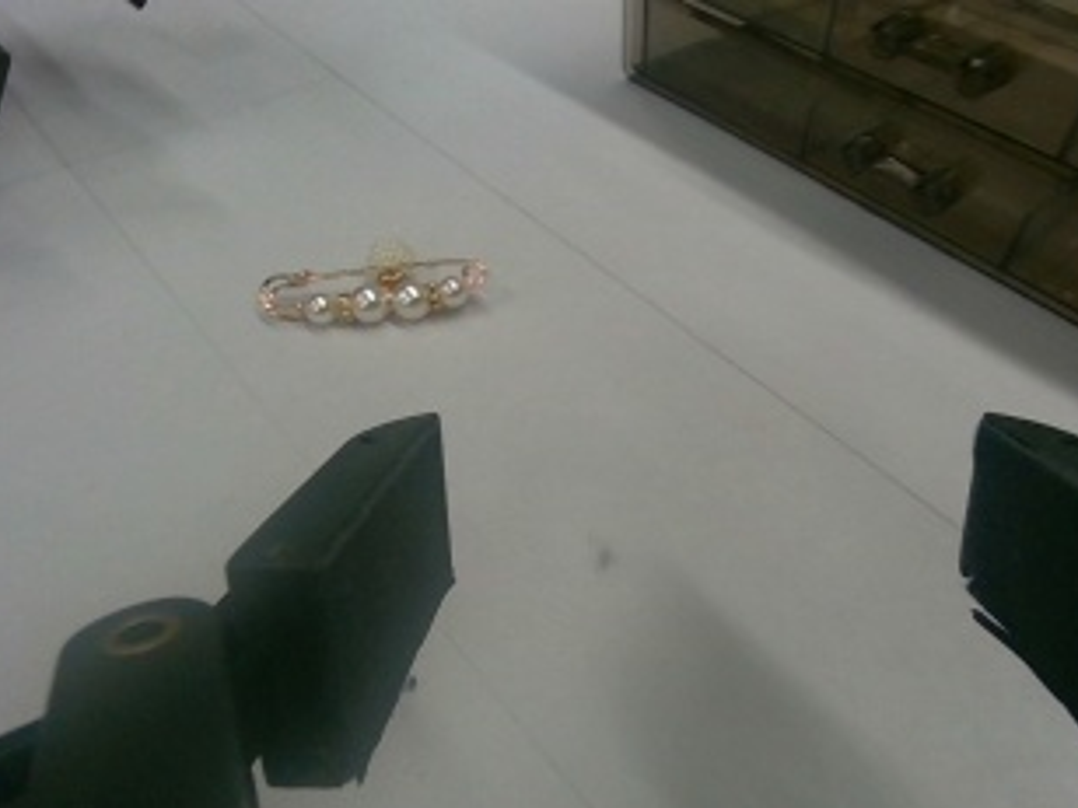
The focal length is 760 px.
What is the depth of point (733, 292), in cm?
20.4
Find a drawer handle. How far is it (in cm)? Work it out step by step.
Location: (873, 152)
Opposite edges: (847, 140), (958, 200)
Apparent span = √((958 - 847)² + (200 - 140)²) = 126 px
True span ≈ 3.6 cm
Distance from the camera = focal length · true span / apparent span = 760 · 3.6 / 126 = 21.7 cm
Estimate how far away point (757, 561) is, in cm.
15.3
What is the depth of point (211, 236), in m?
0.21
